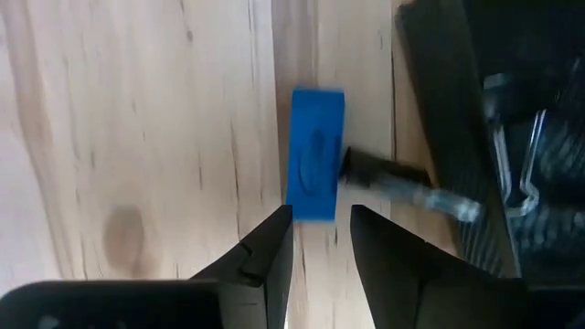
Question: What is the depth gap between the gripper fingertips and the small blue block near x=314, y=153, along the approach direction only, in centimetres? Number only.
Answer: 0.8

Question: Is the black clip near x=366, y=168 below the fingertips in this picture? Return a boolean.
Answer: false

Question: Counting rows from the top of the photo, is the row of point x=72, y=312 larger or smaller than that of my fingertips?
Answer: larger

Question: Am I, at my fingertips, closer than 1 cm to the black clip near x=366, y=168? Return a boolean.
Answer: false

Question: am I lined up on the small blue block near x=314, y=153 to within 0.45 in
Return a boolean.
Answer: false

